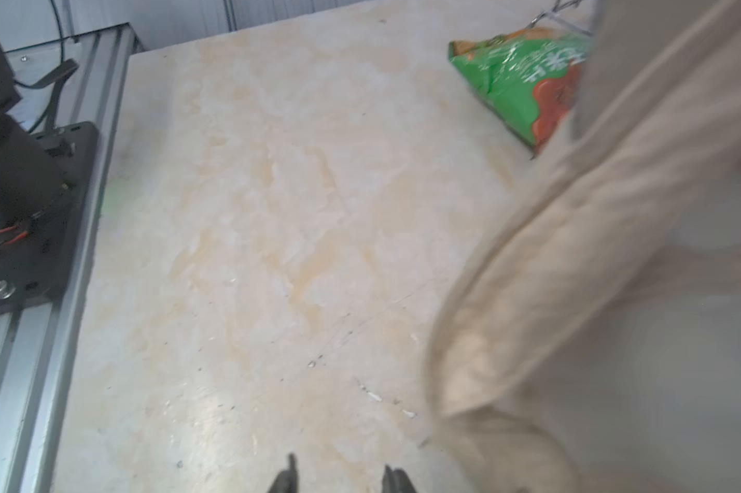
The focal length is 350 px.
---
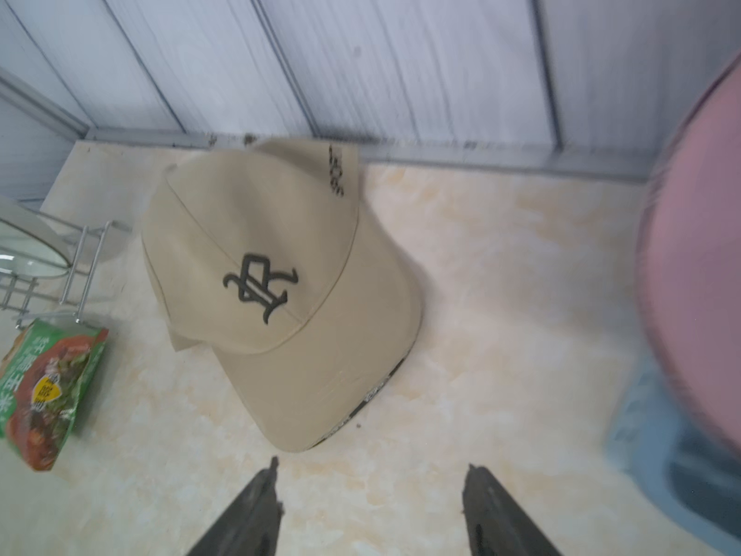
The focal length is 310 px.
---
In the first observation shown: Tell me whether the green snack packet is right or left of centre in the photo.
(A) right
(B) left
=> A
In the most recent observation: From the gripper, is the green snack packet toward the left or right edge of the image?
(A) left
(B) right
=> A
